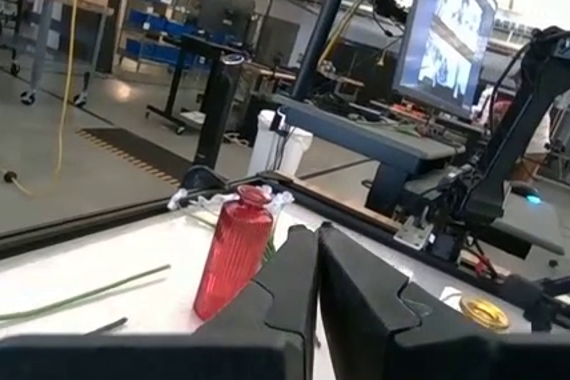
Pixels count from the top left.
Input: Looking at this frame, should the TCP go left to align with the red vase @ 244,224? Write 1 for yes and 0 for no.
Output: 1
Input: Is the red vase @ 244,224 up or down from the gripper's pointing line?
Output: down
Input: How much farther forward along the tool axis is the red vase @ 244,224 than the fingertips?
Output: 25.2 cm
